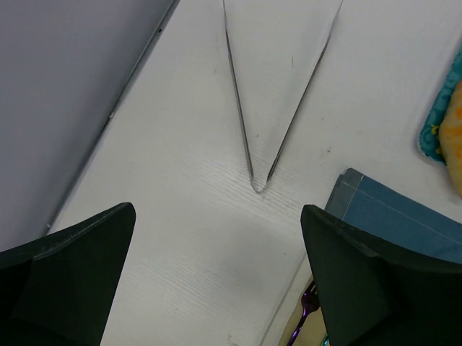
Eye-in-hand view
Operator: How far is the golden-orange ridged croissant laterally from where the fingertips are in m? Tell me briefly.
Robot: About 0.258 m to the right.
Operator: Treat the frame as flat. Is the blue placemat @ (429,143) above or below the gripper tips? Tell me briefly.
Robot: The blue placemat @ (429,143) appears above the gripper tips in the frame.
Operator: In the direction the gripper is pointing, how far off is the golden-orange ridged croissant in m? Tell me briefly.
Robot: 0.159 m from the fingertips.
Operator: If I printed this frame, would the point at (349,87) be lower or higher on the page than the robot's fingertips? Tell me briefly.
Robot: The point at (349,87) is higher in the frame.
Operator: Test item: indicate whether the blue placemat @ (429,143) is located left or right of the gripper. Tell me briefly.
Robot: I'm going with right.
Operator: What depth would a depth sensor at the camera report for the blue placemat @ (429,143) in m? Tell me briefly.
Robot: Looks like 0.352 m.
